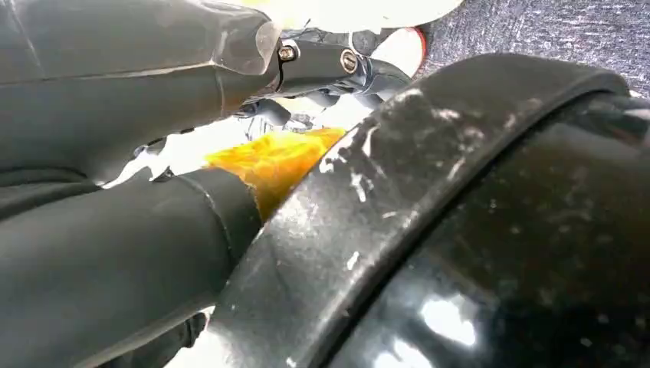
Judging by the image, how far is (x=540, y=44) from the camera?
43.4 centimetres

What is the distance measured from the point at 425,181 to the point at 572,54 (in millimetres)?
506

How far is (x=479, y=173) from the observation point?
0.03 meters

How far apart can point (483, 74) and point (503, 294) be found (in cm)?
3.0

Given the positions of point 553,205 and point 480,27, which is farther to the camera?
point 480,27

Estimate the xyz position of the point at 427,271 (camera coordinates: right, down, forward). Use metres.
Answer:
(0.009, 0.008, 0.031)

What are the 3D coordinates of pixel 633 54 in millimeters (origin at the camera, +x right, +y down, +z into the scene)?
(345, -149, 370)

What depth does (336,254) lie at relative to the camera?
3.4 centimetres

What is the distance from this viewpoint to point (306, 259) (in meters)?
0.04

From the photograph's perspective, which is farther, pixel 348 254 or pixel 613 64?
pixel 613 64

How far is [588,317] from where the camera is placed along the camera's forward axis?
0.03 m

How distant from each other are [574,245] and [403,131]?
2.0 centimetres

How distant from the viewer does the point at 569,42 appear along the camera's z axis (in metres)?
0.41

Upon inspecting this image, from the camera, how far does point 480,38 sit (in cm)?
49.0

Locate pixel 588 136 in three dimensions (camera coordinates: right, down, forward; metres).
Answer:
(0.028, -0.005, 0.035)

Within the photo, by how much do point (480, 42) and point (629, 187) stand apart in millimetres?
545

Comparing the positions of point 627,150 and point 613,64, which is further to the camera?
point 613,64

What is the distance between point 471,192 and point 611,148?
0.052 ft

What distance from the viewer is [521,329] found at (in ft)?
0.08

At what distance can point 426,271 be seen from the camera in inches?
1.21

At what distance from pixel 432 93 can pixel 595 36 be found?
498mm
